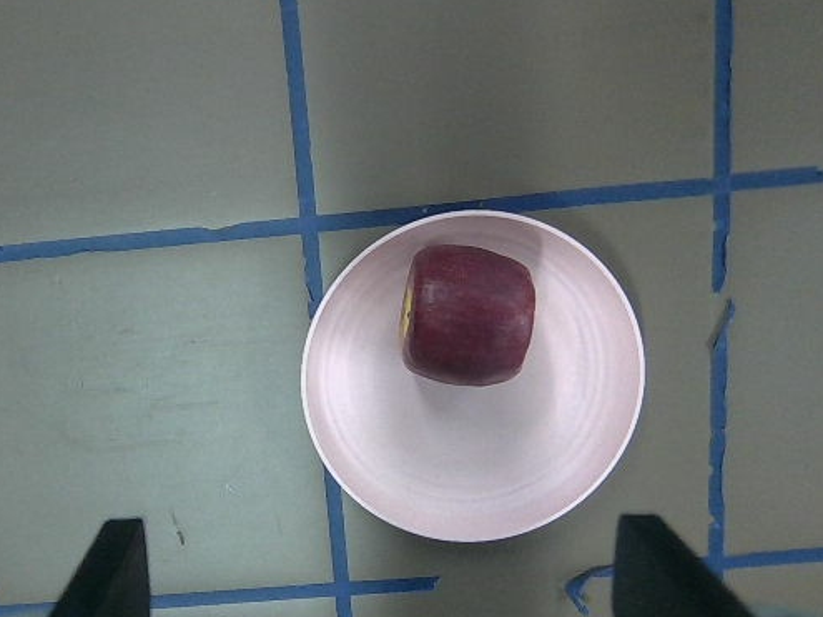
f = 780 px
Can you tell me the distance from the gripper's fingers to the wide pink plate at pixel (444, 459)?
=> Approx. 330 millimetres
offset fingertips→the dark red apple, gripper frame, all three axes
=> Right by 57 millimetres, up by 16 millimetres, forward by 242 millimetres
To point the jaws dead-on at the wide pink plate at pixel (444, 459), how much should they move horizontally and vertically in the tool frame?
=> Right by 57 millimetres, down by 96 millimetres
